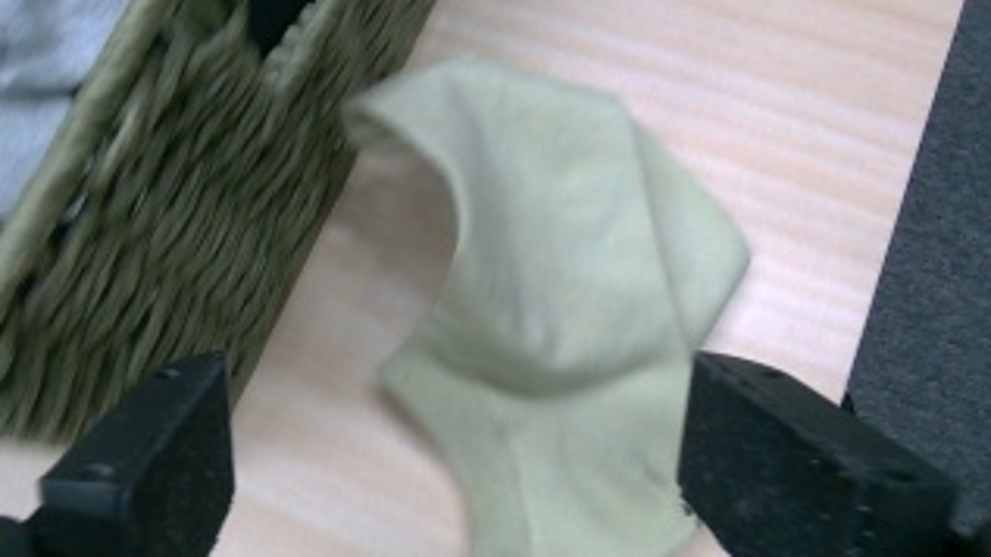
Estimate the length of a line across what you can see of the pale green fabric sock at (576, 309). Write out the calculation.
True size ≈ 9.9 cm
Opposite edges: (418, 330), (734, 290)
Size in pixels = √((734 − 418)² + (330 − 290)²) = 319 px
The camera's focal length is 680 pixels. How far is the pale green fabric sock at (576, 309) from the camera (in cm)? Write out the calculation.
Depth = focal length × true size ÷ size in pixels = 680 × 9.9 ÷ 319 = 21.1 cm
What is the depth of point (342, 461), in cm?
21.0
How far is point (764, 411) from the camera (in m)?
0.081
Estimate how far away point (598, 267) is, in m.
0.214
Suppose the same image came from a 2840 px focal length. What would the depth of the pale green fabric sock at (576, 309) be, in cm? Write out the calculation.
Depth = focal length × true size ÷ size in pixels = 2840 × 9.9 ÷ 319 = 88.1 cm
